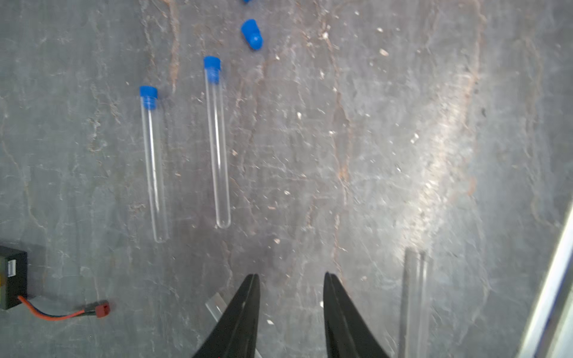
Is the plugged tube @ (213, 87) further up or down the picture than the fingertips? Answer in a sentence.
The plugged tube @ (213, 87) is further up in the picture.
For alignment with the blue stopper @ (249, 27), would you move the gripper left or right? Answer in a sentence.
For the blue stopper @ (249, 27), it's left.
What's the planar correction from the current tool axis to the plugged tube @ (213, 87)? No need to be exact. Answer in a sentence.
It's 8 centimeters to the left and 7 centimeters up in the gripper's frame.
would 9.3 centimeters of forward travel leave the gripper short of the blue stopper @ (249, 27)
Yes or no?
Yes
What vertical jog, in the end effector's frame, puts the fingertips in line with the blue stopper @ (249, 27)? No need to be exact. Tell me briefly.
Roughly 12 centimeters up.
